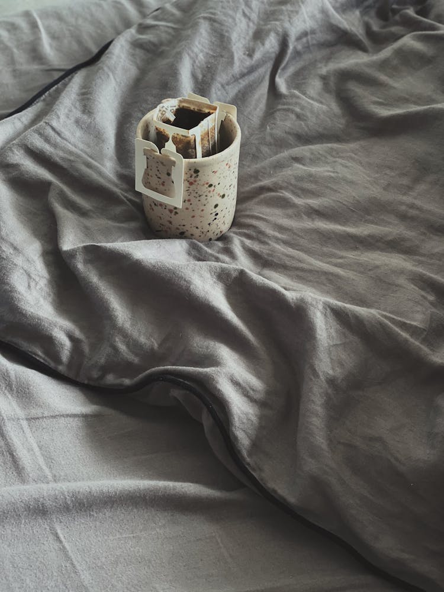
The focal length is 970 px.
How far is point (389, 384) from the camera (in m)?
0.69
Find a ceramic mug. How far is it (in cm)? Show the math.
Pixel: (189, 185)
Edges: (180, 237), (225, 113)
Size in the image = sqrt((225 - 180)**2 + (237 - 113)**2) = 132 px
Actual size ~ 10.6 cm
Distance = focal length * actual size / size in the image = 970 * 10.6 / 132 = 77.9 cm
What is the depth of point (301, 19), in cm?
93.3
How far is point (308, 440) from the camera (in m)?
0.66
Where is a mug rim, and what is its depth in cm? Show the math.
Pixel: (203, 158)
Edges: (135, 129), (235, 146)
Size in the image = sqrt((235 - 135)**2 + (146 - 129)**2) = 101 px
Actual size ~ 8.0 cm
Distance = focal length * actual size / size in the image = 970 * 8.0 / 101 = 76.8 cm
